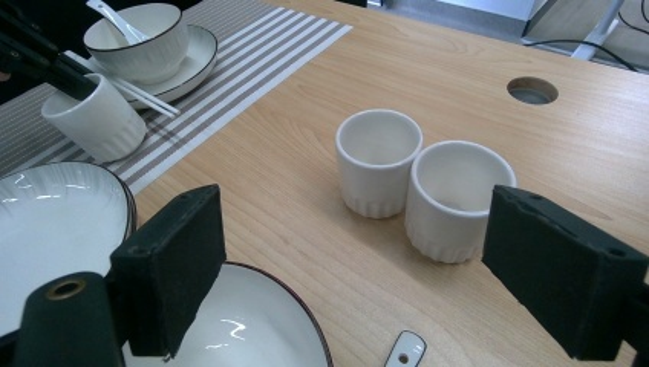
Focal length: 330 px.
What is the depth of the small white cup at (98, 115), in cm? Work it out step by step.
True span ~ 6.0 cm
Edge pixels: (74, 141), (119, 95)
Span in the image = sqrt((119 - 74)**2 + (141 - 95)**2) = 64 px
Distance = focal length * true span / span in the image = 330 * 6.0 / 64 = 30.9 cm
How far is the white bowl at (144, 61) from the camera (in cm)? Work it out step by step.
True span ~ 10.3 cm
Edge pixels: (94, 57), (187, 34)
Span in the image = sqrt((187 - 94)**2 + (57 - 34)**2) = 96 px
Distance = focal length * true span / span in the image = 330 * 10.3 / 96 = 35.4 cm
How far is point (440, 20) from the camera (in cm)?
168.0
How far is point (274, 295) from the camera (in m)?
0.159
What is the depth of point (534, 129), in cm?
32.2
